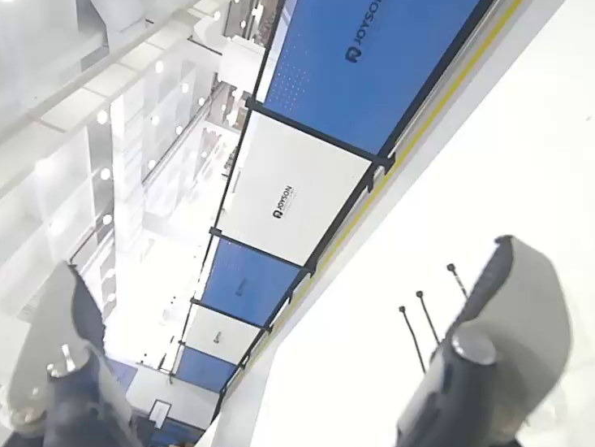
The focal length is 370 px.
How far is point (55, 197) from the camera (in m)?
7.604
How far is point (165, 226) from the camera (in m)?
7.563
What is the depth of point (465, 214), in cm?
33.9
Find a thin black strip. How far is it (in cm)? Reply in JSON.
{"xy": [255, 104], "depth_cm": 257.0}
